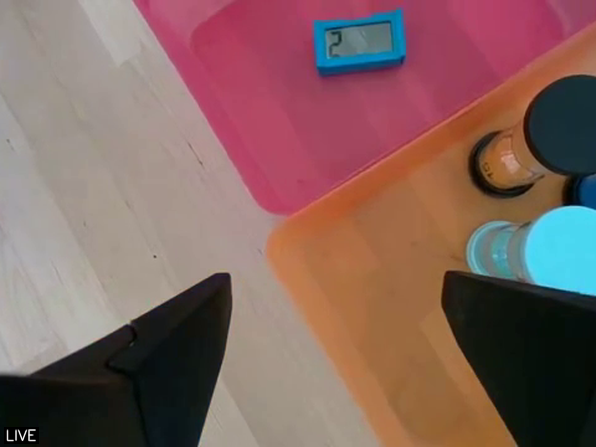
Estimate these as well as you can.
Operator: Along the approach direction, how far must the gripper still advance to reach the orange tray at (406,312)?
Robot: 146 millimetres
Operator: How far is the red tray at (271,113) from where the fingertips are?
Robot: 220 millimetres
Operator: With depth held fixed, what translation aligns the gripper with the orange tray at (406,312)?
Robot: right by 60 millimetres, down by 102 millimetres
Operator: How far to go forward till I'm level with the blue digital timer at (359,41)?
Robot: 215 millimetres
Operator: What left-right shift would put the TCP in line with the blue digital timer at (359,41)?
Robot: right by 28 millimetres
